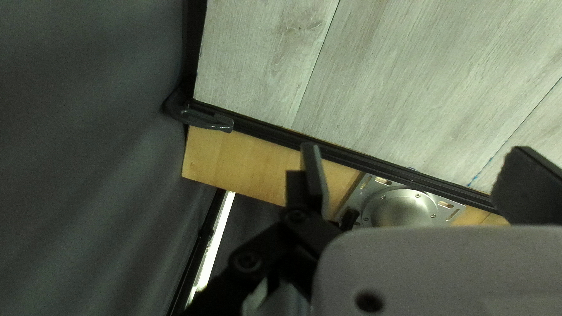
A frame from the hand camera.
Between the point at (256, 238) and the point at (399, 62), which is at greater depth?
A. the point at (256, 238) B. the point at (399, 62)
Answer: B.
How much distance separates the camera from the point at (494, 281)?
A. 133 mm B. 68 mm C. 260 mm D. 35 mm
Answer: B.
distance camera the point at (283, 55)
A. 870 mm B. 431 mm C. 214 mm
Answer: B.
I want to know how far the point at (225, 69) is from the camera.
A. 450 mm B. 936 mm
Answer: A.
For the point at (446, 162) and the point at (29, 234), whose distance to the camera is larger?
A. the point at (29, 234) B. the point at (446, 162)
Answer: B.
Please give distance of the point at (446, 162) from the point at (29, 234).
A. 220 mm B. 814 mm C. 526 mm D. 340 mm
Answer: C.
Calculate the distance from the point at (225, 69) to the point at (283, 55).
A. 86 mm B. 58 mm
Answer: A.
